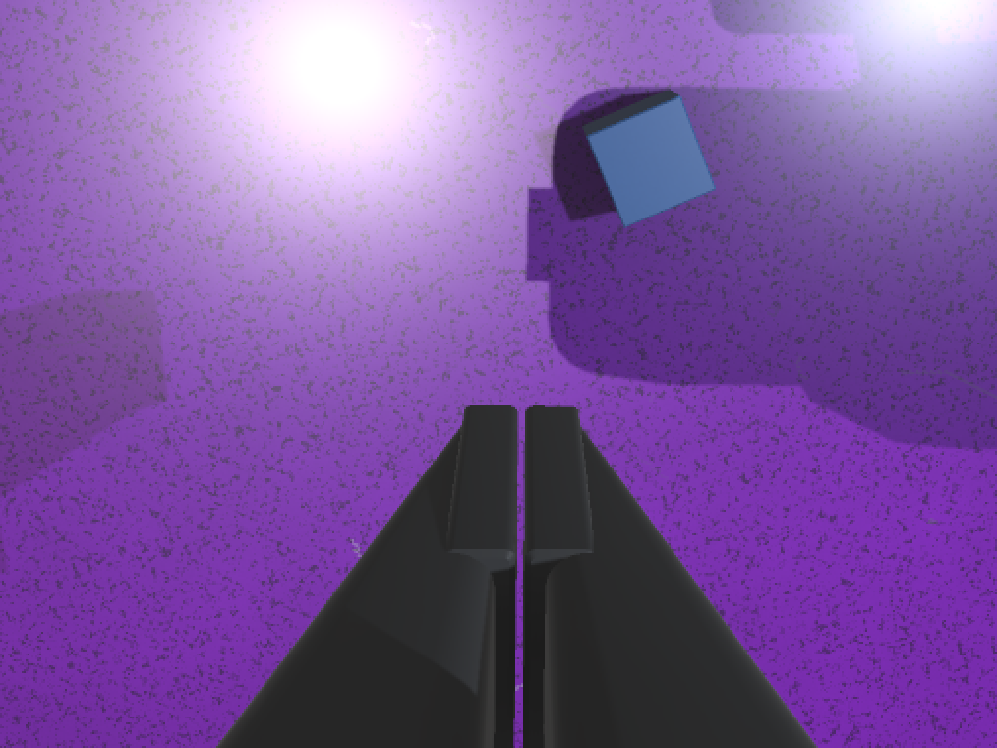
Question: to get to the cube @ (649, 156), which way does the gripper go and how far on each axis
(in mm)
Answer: right by 26, up by 18, forward by 109

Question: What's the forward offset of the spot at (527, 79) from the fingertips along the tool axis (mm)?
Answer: 130

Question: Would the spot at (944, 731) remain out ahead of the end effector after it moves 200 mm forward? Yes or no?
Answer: No.

